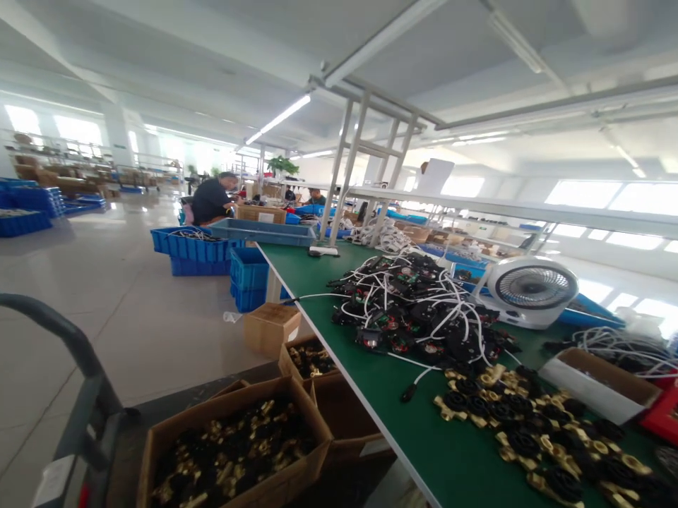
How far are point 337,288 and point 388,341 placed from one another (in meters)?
0.264

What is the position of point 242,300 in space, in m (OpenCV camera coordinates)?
(-0.689, 0.454, 1.590)

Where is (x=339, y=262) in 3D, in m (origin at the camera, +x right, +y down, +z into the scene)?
(0.005, 0.080, 1.455)

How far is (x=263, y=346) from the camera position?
1104 mm

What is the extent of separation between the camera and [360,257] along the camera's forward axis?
1.482 m

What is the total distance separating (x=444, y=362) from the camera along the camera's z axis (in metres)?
0.449

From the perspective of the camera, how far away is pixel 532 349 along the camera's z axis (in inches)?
25.25

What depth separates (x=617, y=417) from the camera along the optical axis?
363 millimetres

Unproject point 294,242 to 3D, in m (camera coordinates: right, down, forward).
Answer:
(-0.257, -0.083, 1.290)

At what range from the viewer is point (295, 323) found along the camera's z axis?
45.08 inches

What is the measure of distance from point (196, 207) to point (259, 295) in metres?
1.617

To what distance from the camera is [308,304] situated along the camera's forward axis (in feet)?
2.117

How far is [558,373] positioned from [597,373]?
132 millimetres

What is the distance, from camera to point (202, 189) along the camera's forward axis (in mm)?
2329

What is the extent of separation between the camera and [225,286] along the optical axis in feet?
6.484
